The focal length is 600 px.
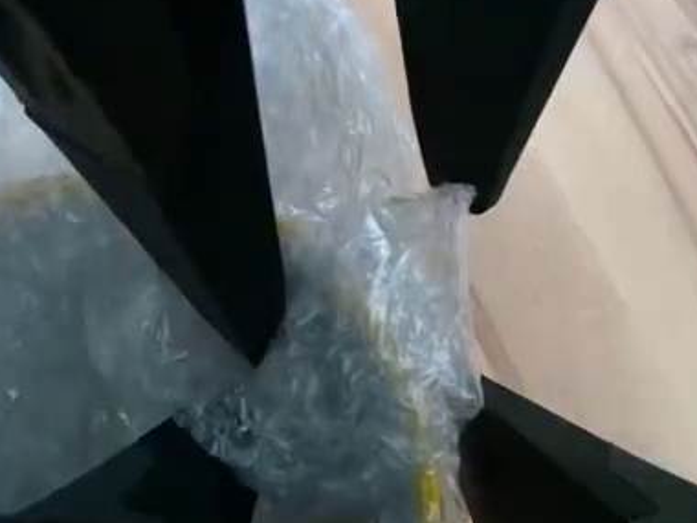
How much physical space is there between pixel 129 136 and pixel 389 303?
4.7 centimetres

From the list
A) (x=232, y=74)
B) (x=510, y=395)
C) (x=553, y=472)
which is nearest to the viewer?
(x=232, y=74)

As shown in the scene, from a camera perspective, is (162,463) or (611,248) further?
(611,248)

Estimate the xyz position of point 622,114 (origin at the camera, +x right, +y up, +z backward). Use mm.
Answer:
(90, 48, -203)

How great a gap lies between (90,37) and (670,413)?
178 millimetres

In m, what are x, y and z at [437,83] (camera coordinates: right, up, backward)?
(0.015, 0.029, -0.101)

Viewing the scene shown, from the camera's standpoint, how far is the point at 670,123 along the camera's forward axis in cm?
20.0

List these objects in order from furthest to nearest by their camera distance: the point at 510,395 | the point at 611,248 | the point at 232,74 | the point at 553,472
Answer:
the point at 611,248 > the point at 510,395 > the point at 553,472 > the point at 232,74

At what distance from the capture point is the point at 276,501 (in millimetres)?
81

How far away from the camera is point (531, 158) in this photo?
0.201m

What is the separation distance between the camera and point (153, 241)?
0.062 m

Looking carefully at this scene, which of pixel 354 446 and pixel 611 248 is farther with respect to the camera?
pixel 611 248

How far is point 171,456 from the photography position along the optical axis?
6.7cm

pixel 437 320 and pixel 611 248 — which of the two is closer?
pixel 437 320

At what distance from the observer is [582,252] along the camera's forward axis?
188 millimetres

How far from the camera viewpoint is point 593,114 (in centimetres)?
20.4

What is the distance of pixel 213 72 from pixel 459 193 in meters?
0.062

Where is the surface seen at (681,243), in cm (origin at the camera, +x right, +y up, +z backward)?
(10.1, 0.5, -18.6)

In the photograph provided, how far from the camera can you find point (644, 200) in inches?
7.54

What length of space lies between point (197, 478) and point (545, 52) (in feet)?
0.243

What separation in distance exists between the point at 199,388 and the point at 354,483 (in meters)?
0.026

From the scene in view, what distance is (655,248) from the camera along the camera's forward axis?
0.186 m
